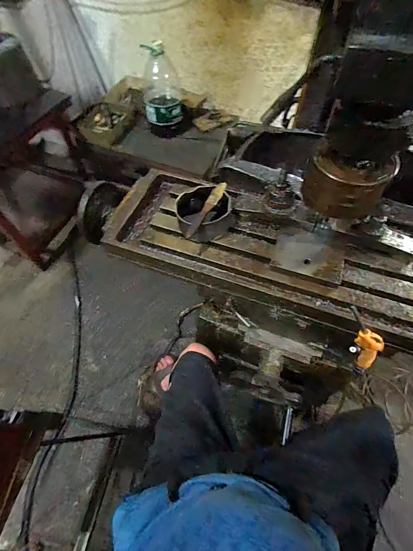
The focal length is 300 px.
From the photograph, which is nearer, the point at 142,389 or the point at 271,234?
the point at 271,234

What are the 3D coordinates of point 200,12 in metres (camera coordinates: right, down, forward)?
(-0.027, -1.237, 1.401)

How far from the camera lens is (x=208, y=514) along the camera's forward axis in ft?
1.165

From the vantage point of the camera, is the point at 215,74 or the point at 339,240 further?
the point at 215,74

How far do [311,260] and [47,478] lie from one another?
4.139ft

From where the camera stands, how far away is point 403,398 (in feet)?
3.724

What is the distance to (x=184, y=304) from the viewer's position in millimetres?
1509

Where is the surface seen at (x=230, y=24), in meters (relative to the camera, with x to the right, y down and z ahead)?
(0.113, -1.179, 1.401)

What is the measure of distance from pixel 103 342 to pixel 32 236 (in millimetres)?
907

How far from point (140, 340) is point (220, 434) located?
2.740 feet

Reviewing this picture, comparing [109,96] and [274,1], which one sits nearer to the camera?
[274,1]

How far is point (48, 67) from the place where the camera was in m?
1.668

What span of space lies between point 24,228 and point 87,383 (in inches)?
41.75

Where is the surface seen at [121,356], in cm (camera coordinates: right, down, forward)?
(-39.1, 37.3, 136.4)

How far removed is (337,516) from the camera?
49.8cm

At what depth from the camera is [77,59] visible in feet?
5.999

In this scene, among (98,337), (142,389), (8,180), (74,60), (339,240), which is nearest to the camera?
(339,240)

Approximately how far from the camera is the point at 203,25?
1.437 meters

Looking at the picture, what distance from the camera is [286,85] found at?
1.484m

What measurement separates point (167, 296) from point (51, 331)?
24.10 inches

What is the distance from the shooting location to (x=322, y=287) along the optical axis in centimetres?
54.4

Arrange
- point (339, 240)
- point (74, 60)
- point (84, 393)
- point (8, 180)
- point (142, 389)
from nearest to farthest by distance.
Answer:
point (339, 240) < point (142, 389) < point (84, 393) < point (8, 180) < point (74, 60)

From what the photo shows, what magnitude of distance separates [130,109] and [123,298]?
95.0cm
